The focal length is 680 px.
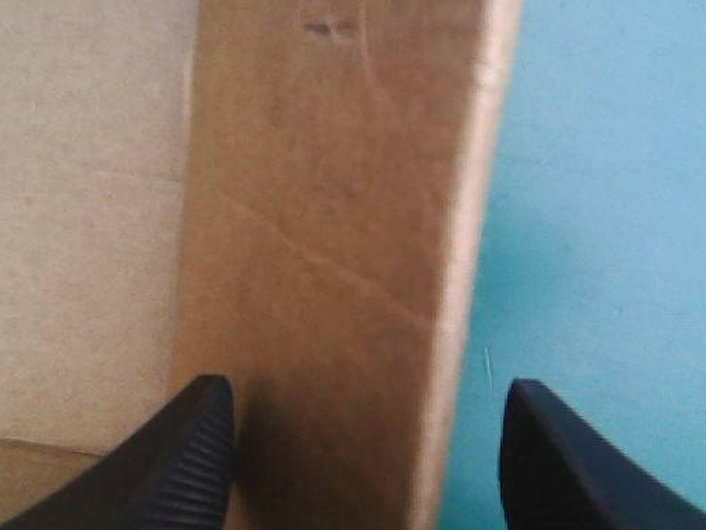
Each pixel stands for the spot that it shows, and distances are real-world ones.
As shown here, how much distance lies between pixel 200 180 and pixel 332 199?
6.8 cm

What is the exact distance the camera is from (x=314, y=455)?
110 mm

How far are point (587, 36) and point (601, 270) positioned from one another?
0.196 ft

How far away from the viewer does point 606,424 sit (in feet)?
0.622

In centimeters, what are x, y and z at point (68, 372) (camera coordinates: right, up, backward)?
(-8.0, -3.0, -19.5)

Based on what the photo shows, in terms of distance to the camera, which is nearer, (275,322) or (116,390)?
(275,322)

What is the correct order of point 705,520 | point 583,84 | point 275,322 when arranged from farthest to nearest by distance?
point 583,84, point 275,322, point 705,520

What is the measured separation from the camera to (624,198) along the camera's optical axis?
177 millimetres

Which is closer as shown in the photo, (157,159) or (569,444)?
(569,444)

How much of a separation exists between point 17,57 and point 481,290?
13.7 centimetres

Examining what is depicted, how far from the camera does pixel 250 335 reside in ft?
0.440

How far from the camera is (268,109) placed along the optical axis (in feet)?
0.414

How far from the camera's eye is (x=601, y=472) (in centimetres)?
8.9

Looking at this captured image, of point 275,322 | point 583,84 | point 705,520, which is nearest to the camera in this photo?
point 705,520

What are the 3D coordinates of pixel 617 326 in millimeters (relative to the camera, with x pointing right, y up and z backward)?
(71, -16, -184)

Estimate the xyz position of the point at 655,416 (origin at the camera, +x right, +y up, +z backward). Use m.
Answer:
(0.082, -0.041, -0.188)

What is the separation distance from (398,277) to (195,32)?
110mm

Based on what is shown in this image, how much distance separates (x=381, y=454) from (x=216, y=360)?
68 millimetres

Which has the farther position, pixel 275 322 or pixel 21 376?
pixel 21 376

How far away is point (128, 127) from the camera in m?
0.181

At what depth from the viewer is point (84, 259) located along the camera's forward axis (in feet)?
0.619

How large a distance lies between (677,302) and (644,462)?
46 mm

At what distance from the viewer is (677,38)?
6.67 inches
